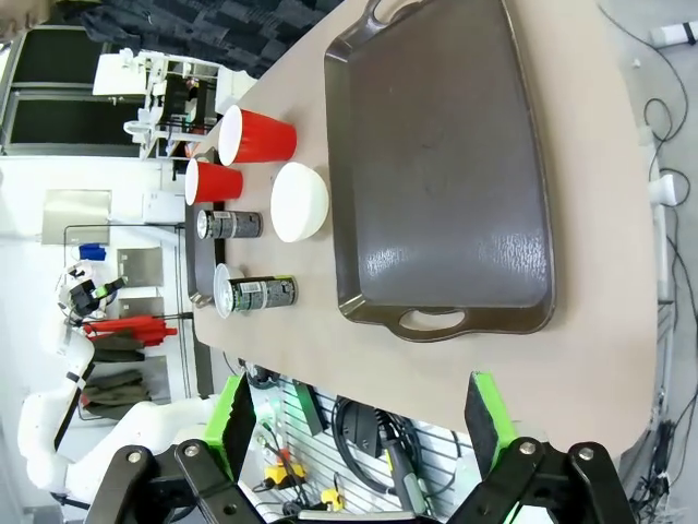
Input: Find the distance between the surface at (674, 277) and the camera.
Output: 0.757 m
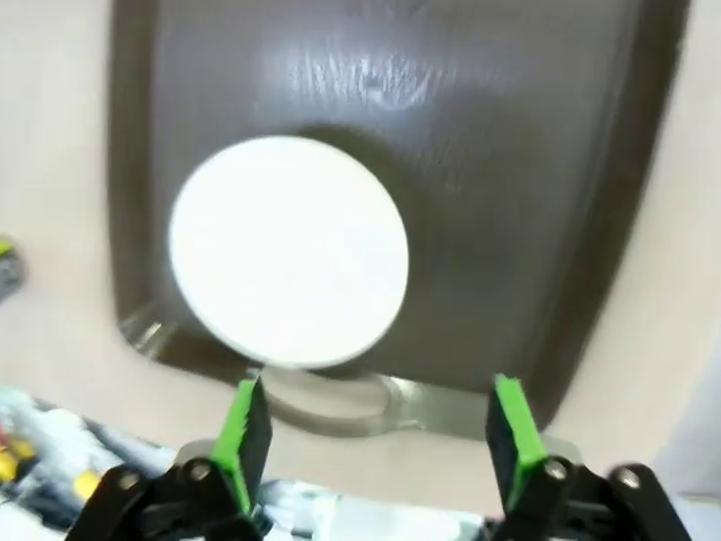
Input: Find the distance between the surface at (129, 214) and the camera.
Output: 0.274 m
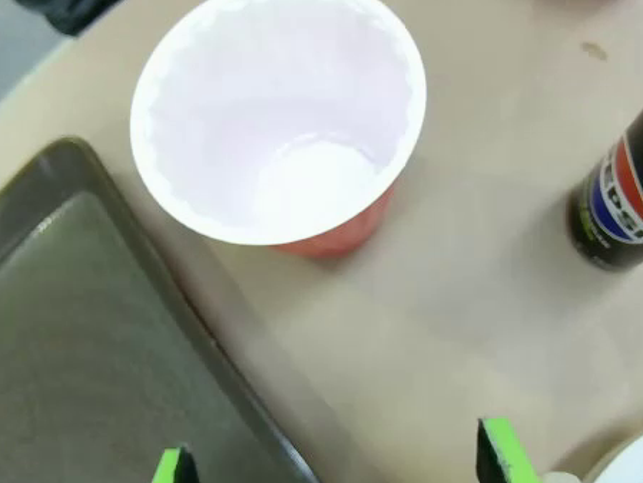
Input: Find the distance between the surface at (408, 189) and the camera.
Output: 0.251 m
